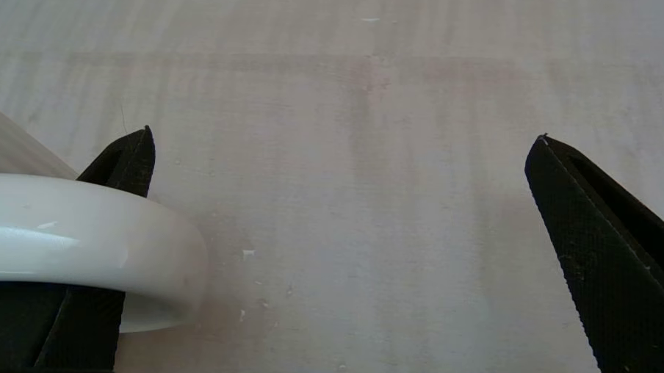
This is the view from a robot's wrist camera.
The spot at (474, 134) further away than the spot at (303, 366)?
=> Yes.
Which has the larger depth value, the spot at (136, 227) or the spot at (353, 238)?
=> The spot at (353, 238) lies farther out.
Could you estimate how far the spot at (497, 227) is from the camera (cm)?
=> Close to 14.8 centimetres.
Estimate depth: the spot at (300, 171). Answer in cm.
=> Around 15.9 centimetres.
